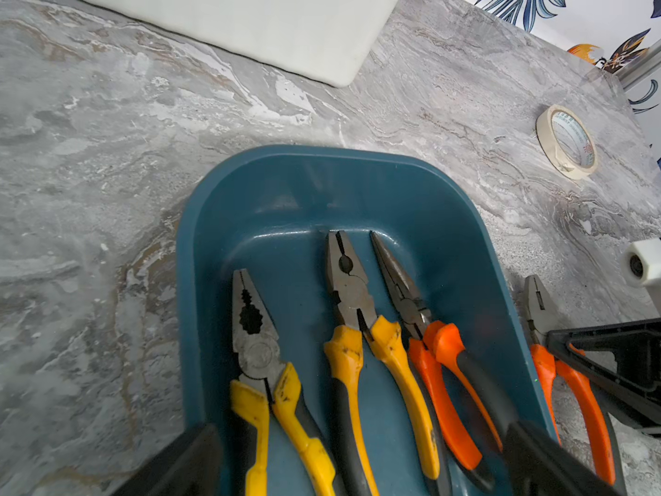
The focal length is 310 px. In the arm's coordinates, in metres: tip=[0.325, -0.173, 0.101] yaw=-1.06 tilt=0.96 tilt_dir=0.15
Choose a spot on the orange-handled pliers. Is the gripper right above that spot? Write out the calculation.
Orange-handled pliers: pixel (543, 317)
Spot straight below the gripper: (298, 429)
Error right in the picture ≈ 0.205 m
Error up in the picture ≈ 0.074 m
Picture right, in the arm's axes = (cos(yaw), sin(yaw)) = (cos(-1.06), sin(-1.06)) = (0.489, -0.872)
Picture up, in the arm's axes = (-sin(yaw), cos(yaw)) = (0.872, 0.489)
Move = error right × picture right + error up × picture up = 0.205 × (0.489, -0.872) + 0.074 × (0.872, 0.489) = (0.165, -0.143) m
Goal = tip + move = (0.325, -0.173) + (0.165, -0.143) = (0.490, -0.316) m
Distance to move = √(0.165² + (-0.143)²) = 0.218 m
Lined up (within 0.02 m)? 0.218 ≥ 0.02, so no
